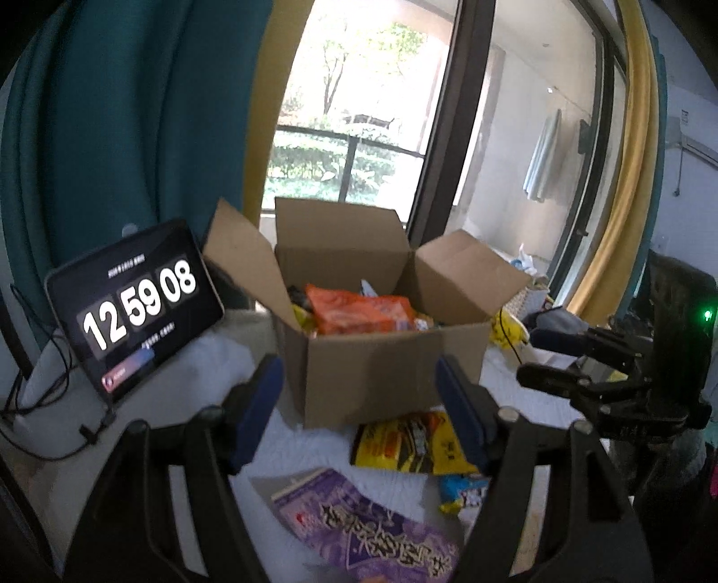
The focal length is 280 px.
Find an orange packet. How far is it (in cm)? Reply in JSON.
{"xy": [359, 311], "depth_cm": 34.3}
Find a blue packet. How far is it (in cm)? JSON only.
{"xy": [462, 491], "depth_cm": 22.1}
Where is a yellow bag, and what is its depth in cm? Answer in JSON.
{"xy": [408, 444], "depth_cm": 27.9}
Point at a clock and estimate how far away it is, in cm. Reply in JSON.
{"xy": [135, 310], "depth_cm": 27.1}
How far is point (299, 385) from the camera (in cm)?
28.1
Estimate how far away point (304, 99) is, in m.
1.53
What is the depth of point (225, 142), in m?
0.30
